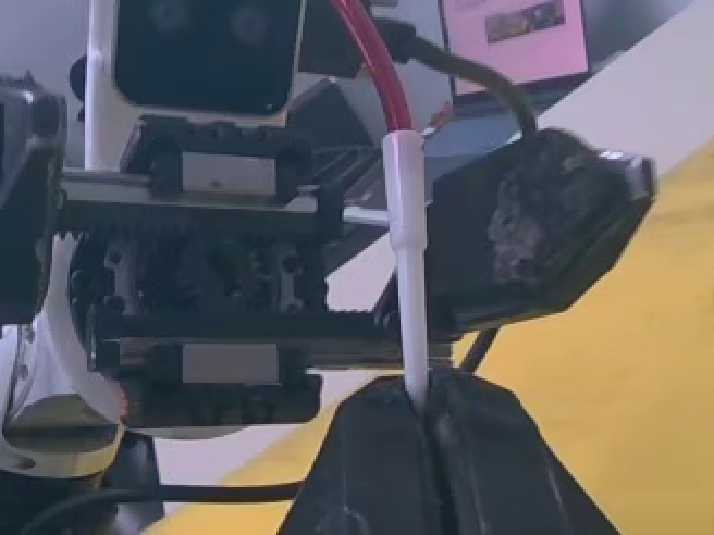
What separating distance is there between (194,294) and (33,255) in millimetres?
36

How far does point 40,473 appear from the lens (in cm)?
29.6

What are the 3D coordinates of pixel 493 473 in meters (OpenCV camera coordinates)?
(0.012, 0.018, 0.072)

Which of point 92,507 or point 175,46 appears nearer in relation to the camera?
point 175,46

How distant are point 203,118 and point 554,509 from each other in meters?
0.15

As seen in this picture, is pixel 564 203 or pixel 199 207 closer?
pixel 564 203

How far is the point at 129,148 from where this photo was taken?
177 mm

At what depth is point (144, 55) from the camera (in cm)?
19.2

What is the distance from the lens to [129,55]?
19.0 cm

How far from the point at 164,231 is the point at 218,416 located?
3.8 cm

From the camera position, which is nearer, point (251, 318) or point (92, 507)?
point (251, 318)

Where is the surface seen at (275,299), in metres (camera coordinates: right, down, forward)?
(-0.017, 0.007, 0.174)

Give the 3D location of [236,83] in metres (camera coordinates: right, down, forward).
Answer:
(-0.028, -0.043, 0.200)

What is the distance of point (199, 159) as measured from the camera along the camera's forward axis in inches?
6.70

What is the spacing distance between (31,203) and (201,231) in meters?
0.04

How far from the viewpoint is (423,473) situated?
74mm

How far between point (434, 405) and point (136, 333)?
8.4 centimetres

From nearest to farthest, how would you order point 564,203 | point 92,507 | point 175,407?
point 564,203, point 175,407, point 92,507

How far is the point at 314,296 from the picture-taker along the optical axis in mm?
181

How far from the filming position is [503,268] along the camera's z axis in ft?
0.40

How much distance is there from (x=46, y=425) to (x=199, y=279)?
149 millimetres

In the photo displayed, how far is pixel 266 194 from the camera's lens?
0.18m

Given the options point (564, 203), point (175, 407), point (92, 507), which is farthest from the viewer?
point (92, 507)
